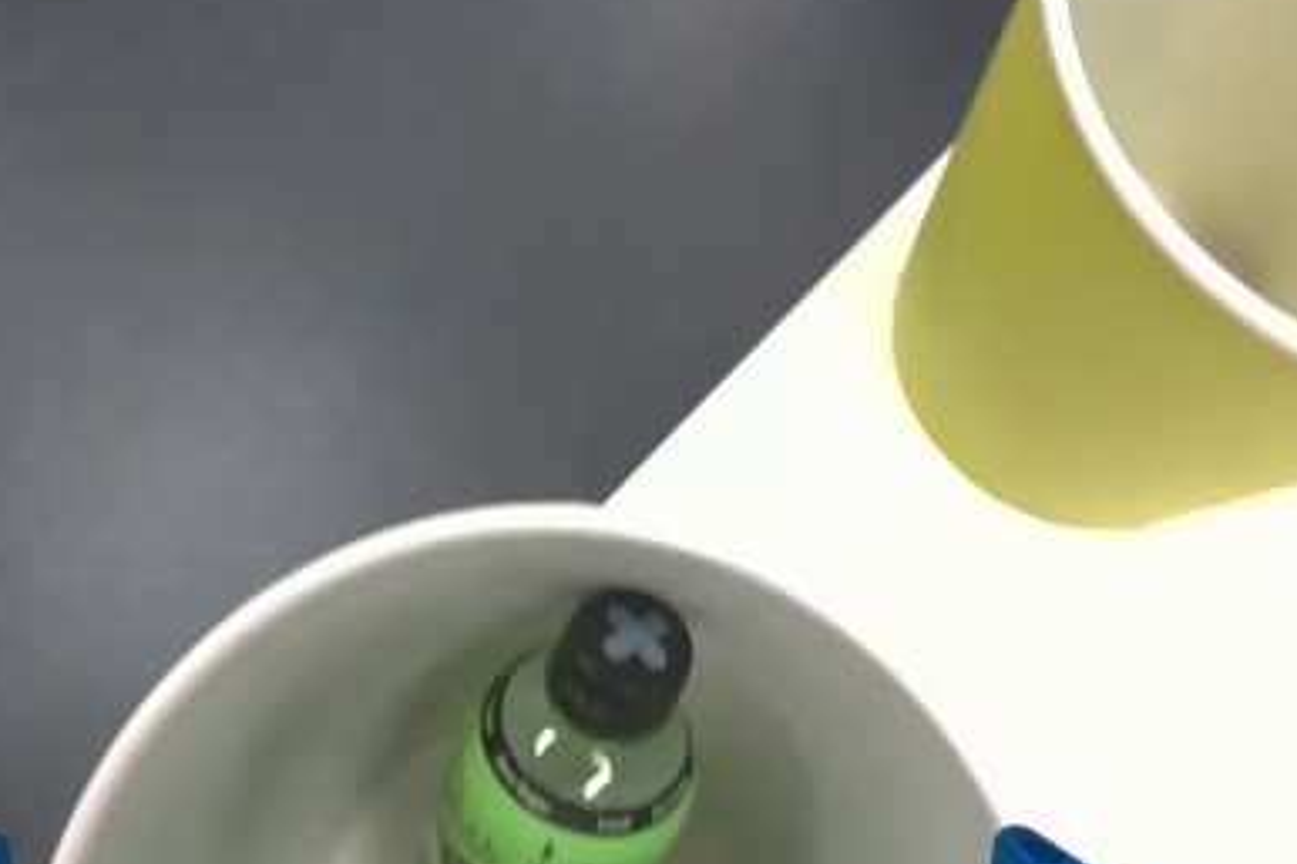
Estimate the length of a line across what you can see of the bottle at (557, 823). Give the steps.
Physical size ≈ 5.8 cm
Edges: (447, 781), (660, 863)
Size in pixels = √((660 − 447)² + (863 − 781)²) = 228 px
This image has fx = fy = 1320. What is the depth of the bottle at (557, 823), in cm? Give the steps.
Distance from the camera = focal length × physical size ÷ size in pixels = 1320 × 5.8 ÷ 228 = 33.6 cm
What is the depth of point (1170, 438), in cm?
37.1
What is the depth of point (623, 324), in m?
1.338
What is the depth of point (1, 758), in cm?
123.3
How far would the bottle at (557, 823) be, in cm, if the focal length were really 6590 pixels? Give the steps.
Distance from the camera = focal length × physical size ÷ size in pixels = 6590 × 5.8 ÷ 228 = 167.6 cm
